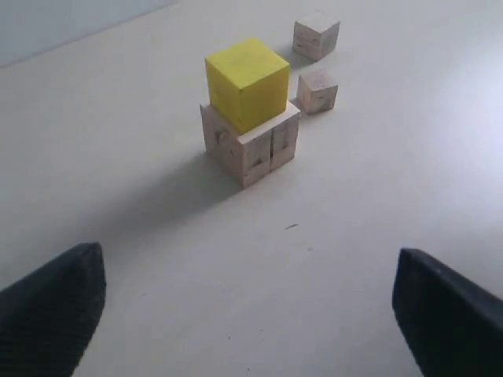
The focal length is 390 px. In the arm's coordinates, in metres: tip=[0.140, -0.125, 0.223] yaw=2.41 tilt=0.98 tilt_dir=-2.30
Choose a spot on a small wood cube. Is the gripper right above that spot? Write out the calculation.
Small wood cube: pixel (317, 89)
Spot straight below the gripper: below the image
Gap right in the image: about 0.083 m
Gap up in the image: about 0.331 m
Image right, in the arm's axes = (cos(yaw), sin(yaw)) = (cos(2.41), sin(2.41)) = (-0.744, 0.668)
Image up, in the arm's axes = (-sin(yaw), cos(yaw)) = (-0.668, -0.744)
Move = gap right * image right + gap up * image up = 0.083 * (-0.744, 0.668) + 0.331 * (-0.668, -0.744) = (-0.283, -0.191) m
New position = tip + move = (0.140, -0.125) + (-0.283, -0.191) = (-0.143, -0.316) m
Length of the move = sqrt((-0.283)^2 + (-0.191)^2) = 0.341 m
Lined up (within 0.02 m)? 0.341 >= 0.02, so no
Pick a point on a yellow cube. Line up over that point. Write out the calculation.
Yellow cube: pixel (248, 75)
Spot straight below the gripper: below the image
Gap right in the image: about -0.003 m
Gap up in the image: about 0.239 m
Image right, in the arm's axes = (cos(yaw), sin(yaw)) = (cos(2.41), sin(2.41)) = (-0.744, 0.668)
Image up, in the arm's axes = (-sin(yaw), cos(yaw)) = (-0.668, -0.744)
Move = gap right * image right + gap up * image up = -0.003 * (-0.744, 0.668) + 0.239 * (-0.668, -0.744) = (-0.157, -0.180) m
New position = tip + move = (0.140, -0.125) + (-0.157, -0.180) = (-0.017, -0.305) m
Length of the move = sqrt((-0.157)^2 + (-0.180)^2) = 0.239 m
Lined up before the move (within 0.02 m)? 0.239 >= 0.02, so no
